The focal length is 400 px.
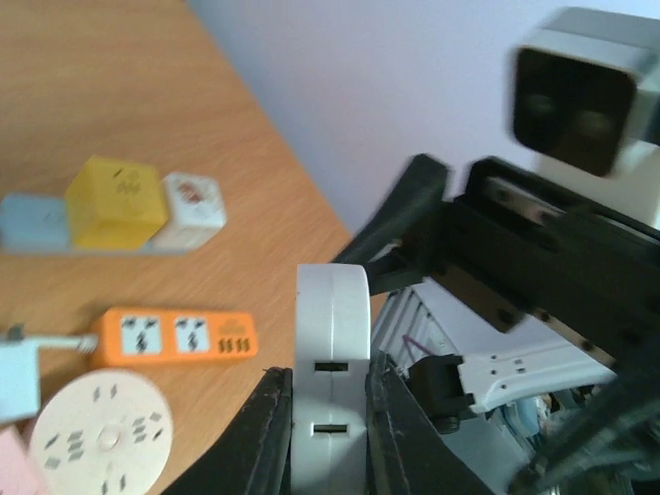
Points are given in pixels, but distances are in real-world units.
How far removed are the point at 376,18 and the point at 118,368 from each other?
2.033 feet

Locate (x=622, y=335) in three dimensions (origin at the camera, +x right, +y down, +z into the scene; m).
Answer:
(0.111, 0.034, 0.150)

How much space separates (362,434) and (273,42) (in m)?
0.78

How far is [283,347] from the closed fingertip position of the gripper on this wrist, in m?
0.42

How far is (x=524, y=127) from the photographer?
0.473ft

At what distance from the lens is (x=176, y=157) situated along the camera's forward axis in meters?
0.52

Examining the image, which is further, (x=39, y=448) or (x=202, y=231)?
(x=202, y=231)

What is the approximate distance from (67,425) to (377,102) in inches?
24.47

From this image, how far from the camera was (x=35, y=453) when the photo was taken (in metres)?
0.27

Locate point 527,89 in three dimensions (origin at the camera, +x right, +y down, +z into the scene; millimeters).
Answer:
(67, -52, 133)

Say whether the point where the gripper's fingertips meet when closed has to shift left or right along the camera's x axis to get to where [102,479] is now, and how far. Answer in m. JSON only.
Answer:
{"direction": "left", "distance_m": 0.160}

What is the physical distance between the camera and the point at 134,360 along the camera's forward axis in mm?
335

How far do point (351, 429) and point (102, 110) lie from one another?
20.43 inches

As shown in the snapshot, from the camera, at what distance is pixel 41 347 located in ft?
1.04

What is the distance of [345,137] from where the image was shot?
2.433ft

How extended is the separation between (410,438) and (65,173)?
1.462 ft

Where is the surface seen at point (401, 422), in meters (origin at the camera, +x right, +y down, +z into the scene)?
(0.012, 0.030, 0.067)

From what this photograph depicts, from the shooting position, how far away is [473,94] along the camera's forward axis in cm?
63.7

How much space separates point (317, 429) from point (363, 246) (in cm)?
10.3

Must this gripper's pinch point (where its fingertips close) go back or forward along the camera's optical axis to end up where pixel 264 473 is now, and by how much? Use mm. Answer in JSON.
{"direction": "back", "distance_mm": 43}

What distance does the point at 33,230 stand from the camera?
32.8cm

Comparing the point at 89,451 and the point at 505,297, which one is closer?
the point at 505,297

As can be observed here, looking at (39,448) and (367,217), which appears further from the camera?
(367,217)

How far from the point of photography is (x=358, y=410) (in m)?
0.07

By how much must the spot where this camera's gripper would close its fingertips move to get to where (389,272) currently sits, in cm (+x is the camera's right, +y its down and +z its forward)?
(2.8, -2.1, 9.3)

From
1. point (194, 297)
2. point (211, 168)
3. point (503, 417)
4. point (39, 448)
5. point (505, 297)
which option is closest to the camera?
point (505, 297)

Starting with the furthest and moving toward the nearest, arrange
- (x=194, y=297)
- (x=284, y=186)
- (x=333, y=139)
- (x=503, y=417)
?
(x=503, y=417) > (x=333, y=139) > (x=284, y=186) > (x=194, y=297)
